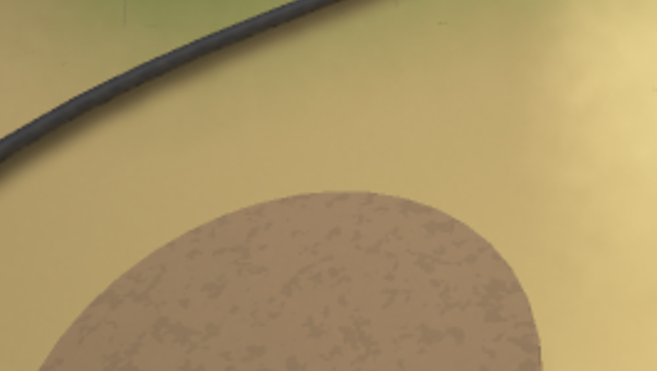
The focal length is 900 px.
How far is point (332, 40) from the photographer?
263mm

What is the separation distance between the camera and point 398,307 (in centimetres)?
17.6

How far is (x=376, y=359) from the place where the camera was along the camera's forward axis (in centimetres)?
16.8

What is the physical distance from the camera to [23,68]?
0.294m

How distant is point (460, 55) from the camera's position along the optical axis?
0.242 m

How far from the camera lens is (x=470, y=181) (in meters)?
0.203
